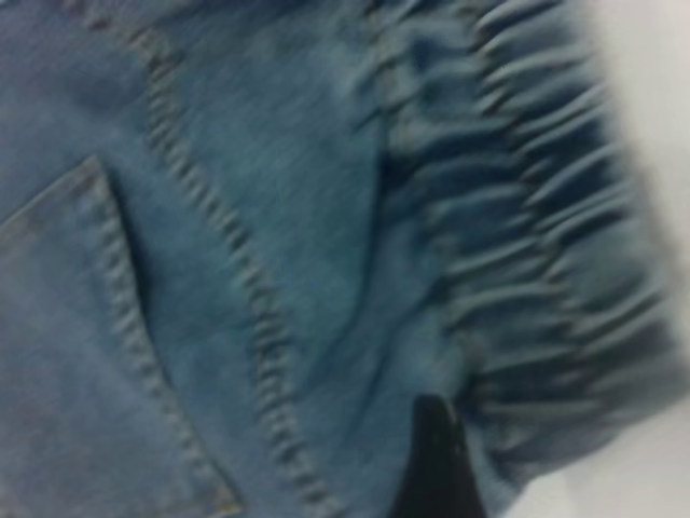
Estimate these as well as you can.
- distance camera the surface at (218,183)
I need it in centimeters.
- 18.3 centimeters
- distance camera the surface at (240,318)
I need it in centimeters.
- 18.7 centimeters
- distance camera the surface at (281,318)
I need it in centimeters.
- 18.0 centimeters
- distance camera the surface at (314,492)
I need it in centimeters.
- 18.3 centimeters
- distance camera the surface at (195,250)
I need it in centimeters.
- 19.3 centimeters
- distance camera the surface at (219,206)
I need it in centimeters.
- 18.5 centimeters
